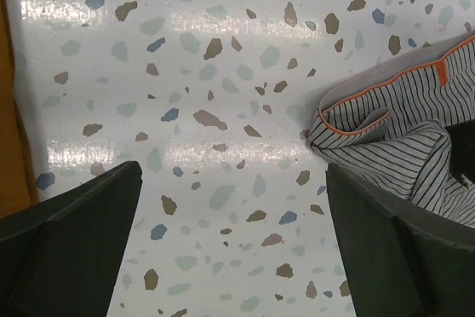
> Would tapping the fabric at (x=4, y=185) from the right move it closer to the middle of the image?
No.
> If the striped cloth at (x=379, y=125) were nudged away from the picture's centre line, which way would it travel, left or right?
Right.
